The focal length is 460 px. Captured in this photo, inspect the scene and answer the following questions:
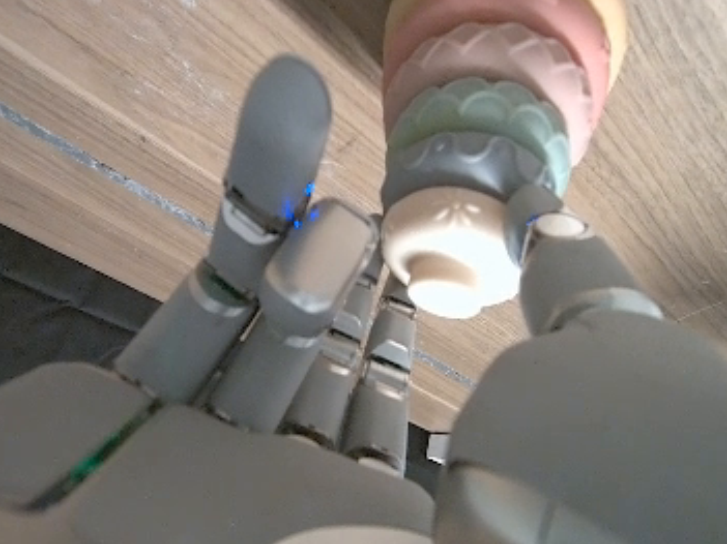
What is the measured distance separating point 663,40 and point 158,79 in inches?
9.56

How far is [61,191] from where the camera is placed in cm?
41.4

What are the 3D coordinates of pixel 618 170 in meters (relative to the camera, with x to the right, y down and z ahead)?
(0.125, -0.045, 0.241)

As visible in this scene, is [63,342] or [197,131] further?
[63,342]

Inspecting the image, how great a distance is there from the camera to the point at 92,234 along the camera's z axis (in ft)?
1.558

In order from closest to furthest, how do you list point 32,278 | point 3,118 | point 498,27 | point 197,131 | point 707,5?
point 498,27, point 707,5, point 197,131, point 3,118, point 32,278

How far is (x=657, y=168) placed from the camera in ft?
0.770

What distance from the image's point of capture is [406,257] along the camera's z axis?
0.141 meters

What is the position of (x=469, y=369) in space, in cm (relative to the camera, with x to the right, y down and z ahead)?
(11.8, 10.3, 52.1)

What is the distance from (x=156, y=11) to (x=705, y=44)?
233 millimetres

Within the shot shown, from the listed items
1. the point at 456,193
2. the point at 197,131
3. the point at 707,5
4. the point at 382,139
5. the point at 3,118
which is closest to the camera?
the point at 456,193

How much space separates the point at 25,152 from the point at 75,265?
216 millimetres

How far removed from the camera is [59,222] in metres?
0.469

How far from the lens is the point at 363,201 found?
1.033 feet

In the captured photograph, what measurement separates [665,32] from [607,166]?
0.217 ft

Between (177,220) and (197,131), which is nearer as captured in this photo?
(197,131)

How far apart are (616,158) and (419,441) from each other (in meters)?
0.695

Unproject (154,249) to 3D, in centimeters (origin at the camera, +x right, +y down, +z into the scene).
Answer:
(-21.4, -2.0, 46.7)

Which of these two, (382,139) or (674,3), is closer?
(674,3)

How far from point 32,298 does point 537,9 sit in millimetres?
579

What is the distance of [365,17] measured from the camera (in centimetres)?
20.8

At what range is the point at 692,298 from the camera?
0.311m

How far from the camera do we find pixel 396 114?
0.531 feet
